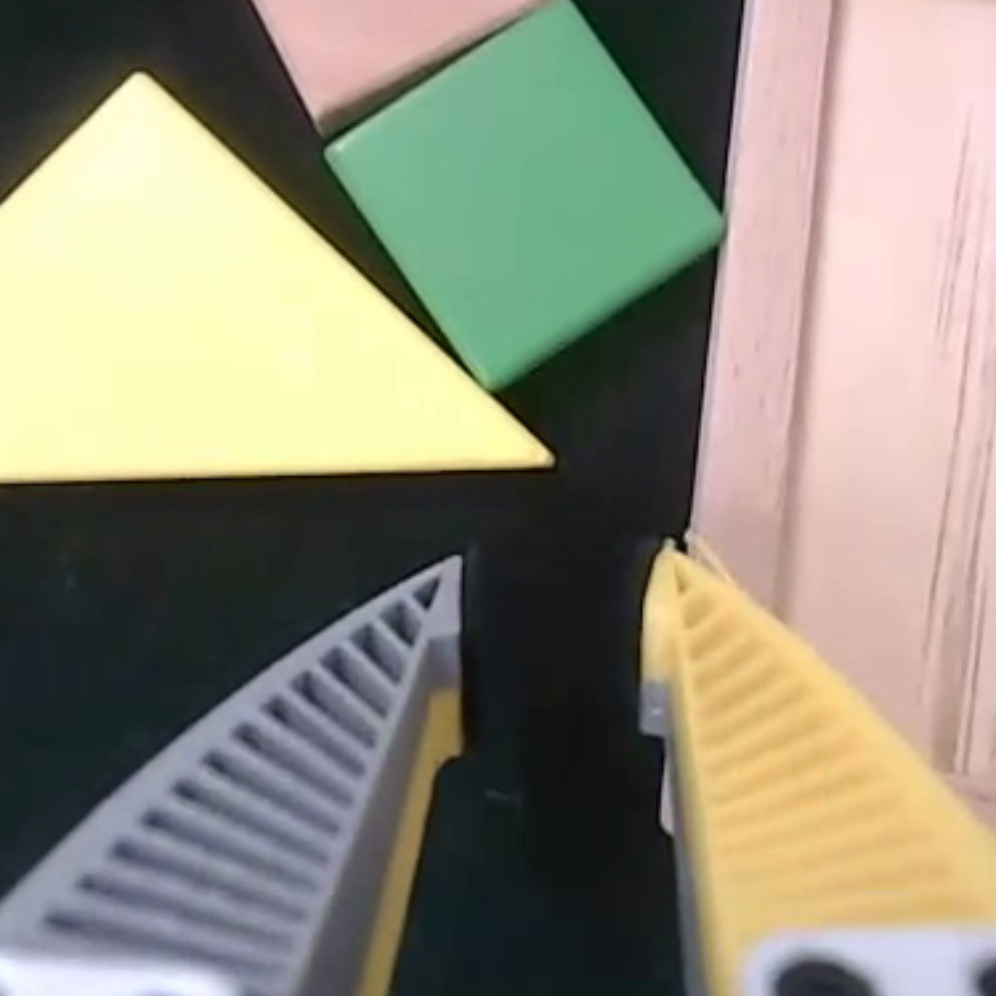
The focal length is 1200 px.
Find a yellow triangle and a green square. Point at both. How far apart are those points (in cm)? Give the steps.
Yellow triangle: at (139, 320), depth ≈ 15.6 cm
Green square: at (524, 189), depth ≈ 15.2 cm
Gap across the image ≈ 5.3 cm
Depth gap = 15.6 − 15.2 = 0.4 cm
Distance = √(gap across the image² + depth gap²) = √(5.3² + 0.4²) = 5.3 cm
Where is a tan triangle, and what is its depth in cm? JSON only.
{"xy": [365, 9], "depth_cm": 16.1}
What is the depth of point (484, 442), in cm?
15.4
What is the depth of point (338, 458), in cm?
15.4
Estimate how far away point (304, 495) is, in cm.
15.5
